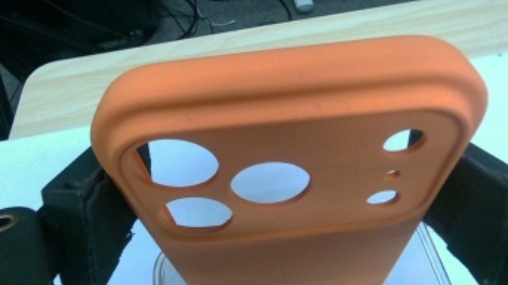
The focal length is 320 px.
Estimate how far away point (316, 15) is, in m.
1.298
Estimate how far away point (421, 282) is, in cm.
17.1
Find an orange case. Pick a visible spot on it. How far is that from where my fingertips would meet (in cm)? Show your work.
Where the fingertips would meet: pixel (276, 141), depth ≈ 11.4 cm
Orange case: pixel (304, 107), depth ≈ 5.4 cm
Forward = object depth - fingertip depth = 5.4 - 11.4 = -6.0 cm
Right of the fingertips ≈ 0.0 cm
Down from the fingertips ≈ -1.0 cm
Distance = sqrt(forward^2 + right^2 + down^2) = sqrt((-6.0)^2 + 0.0^2 + (-1.0)^2) = 6.1 cm
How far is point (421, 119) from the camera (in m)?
0.056
